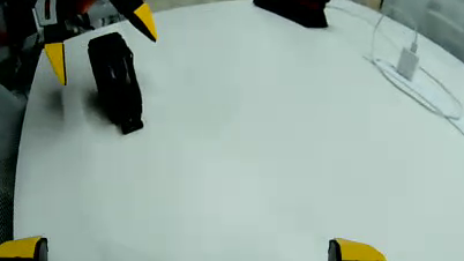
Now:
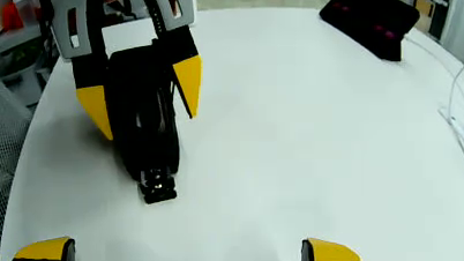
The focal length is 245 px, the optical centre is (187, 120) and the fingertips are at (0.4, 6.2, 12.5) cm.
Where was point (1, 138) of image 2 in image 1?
[1, 140]
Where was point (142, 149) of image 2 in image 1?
[117, 98]
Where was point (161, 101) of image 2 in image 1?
[126, 63]
